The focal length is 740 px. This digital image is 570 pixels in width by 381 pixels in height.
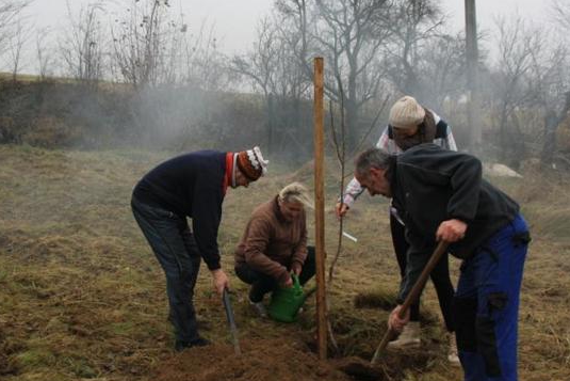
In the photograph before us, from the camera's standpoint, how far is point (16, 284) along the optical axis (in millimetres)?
5521

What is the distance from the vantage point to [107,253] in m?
6.83

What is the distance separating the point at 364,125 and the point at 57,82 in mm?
6696

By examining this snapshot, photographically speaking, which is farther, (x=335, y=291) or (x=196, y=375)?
(x=335, y=291)

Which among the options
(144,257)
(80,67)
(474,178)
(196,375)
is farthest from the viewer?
(80,67)

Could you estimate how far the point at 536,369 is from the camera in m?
4.55

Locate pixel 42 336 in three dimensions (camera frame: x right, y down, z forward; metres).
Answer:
(-1.50, 0.90, 4.58)

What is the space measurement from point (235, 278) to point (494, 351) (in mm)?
3243

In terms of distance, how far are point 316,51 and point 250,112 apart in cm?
199

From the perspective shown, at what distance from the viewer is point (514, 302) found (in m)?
3.58

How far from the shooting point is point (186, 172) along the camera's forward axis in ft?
14.8

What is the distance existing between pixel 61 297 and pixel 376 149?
2.75 m

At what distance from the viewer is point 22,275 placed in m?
5.71

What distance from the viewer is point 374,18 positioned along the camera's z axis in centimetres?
1614

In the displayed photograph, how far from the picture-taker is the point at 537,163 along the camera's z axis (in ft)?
48.3

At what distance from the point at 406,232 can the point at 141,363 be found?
1.74 m

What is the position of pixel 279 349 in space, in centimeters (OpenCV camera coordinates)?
(-4, 96, 455)

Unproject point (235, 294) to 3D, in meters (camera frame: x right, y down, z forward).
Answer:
(-0.39, 0.82, 5.94)

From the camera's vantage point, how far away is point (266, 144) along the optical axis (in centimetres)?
1620

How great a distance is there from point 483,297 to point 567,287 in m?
3.40

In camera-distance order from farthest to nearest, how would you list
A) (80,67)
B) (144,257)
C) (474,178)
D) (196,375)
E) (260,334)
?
(80,67), (144,257), (260,334), (196,375), (474,178)

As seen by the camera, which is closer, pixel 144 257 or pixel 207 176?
pixel 207 176

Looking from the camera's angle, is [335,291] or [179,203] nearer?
[179,203]
